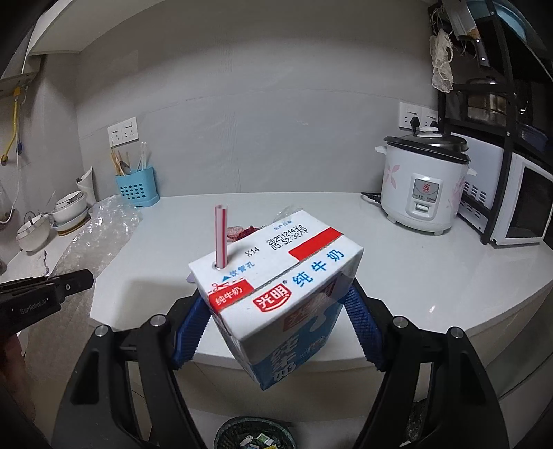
Tell me the distance from the viewpoint to the white counter @ (397, 263). Use inches. Tell me briefly.
Answer: Maybe 14.1 inches.
Farther one, pixel (393, 126) or the rice cooker @ (423, 187)? Tell me briefly.
Answer: pixel (393, 126)
What distance separates pixel (349, 57) from the camera in inches? Answer in a sentence.
Answer: The depth is 18.3 inches.
How much farther off is pixel (130, 107) than pixel (465, 226) in inches? Tell me briefly.
Answer: Around 2.9 inches, I think.
Looking at this photo, what's the depth of pixel (442, 168) in inches? Answer in a sentence.
Answer: Its depth is about 13.4 inches.
From the camera's point of view, is pixel (109, 259) more than 40 inches away? Write 1 for yes and 0 for no.
Answer: 0
